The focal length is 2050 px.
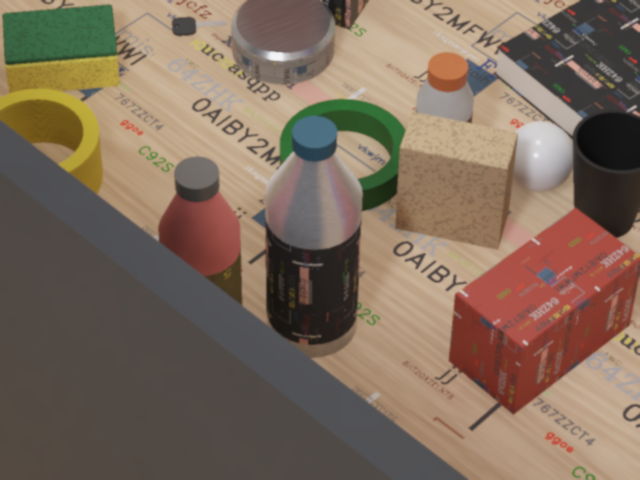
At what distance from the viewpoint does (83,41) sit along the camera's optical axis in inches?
64.64

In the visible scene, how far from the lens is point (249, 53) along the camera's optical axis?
64.98 inches

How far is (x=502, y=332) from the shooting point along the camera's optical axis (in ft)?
4.594

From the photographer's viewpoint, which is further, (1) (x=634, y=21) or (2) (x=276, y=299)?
(1) (x=634, y=21)

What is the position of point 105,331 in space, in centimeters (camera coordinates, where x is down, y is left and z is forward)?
(3.9, 9.2, 87.6)

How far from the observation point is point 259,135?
5.348 ft

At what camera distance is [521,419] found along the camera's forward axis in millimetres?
1445

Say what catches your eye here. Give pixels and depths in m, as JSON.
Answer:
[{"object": "sponge", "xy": [61, 48], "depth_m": 1.636}, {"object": "box", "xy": [455, 180], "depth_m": 1.508}]

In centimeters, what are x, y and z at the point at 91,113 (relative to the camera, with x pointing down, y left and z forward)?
(-9.7, 17.6, 157.6)

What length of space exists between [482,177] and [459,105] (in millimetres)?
70

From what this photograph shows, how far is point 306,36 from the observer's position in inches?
65.22

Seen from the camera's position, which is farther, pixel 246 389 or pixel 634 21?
pixel 634 21

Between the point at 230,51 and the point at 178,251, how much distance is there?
359 millimetres

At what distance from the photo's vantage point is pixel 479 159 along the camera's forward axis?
1.490 meters

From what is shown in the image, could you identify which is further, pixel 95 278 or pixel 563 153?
pixel 563 153

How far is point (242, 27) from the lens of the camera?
5.456ft

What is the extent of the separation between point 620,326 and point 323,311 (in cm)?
22.2

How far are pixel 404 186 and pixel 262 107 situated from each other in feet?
0.586
